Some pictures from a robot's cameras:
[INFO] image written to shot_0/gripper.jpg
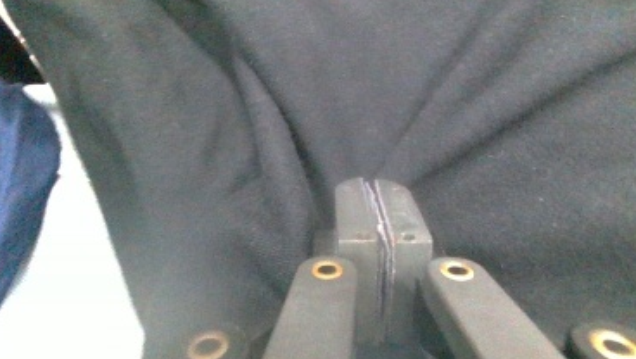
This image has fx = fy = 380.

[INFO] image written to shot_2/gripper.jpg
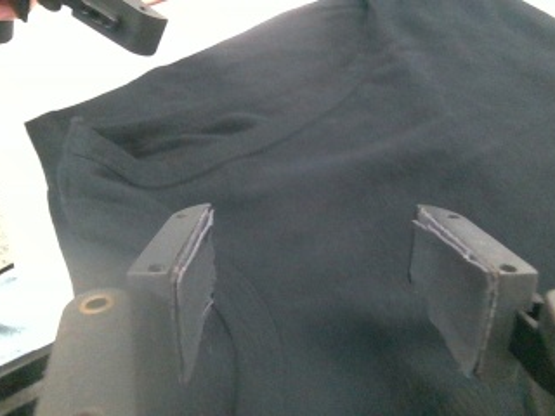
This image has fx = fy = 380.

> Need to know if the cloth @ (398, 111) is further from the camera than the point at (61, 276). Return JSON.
{"result": true}
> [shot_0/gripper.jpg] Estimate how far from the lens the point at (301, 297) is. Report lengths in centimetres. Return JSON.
{"result_cm": 6.4}
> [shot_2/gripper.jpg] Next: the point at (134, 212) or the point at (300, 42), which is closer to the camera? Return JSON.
{"result": "point at (134, 212)"}
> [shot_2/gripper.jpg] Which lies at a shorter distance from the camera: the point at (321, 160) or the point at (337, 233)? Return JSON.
{"result": "point at (337, 233)"}
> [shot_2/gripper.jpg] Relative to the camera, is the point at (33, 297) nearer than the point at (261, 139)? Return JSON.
{"result": true}
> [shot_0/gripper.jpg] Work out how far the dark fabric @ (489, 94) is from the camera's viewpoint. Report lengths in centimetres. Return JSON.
{"result_cm": 13.4}
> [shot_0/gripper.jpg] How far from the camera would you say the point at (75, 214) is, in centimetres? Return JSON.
{"result_cm": 20.1}
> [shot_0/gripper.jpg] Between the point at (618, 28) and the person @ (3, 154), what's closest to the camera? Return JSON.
{"result": "point at (618, 28)"}
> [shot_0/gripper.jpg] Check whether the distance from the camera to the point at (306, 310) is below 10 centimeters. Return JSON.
{"result": true}
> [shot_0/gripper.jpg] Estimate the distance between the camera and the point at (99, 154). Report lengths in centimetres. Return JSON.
{"result_cm": 16.1}
